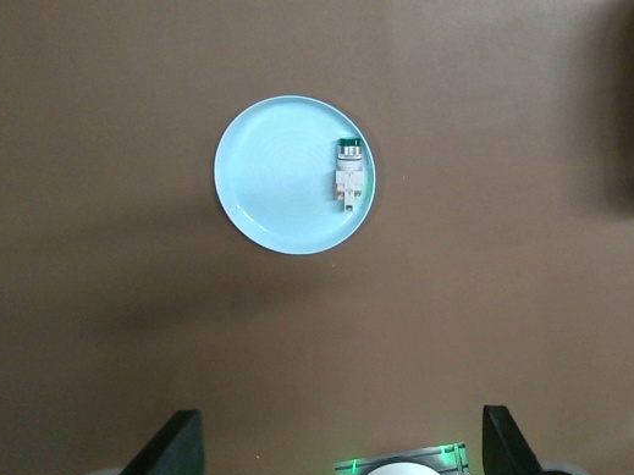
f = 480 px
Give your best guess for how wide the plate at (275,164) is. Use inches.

I'd put it at 7.2 inches.

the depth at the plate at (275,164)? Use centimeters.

That's 55.3 centimeters.

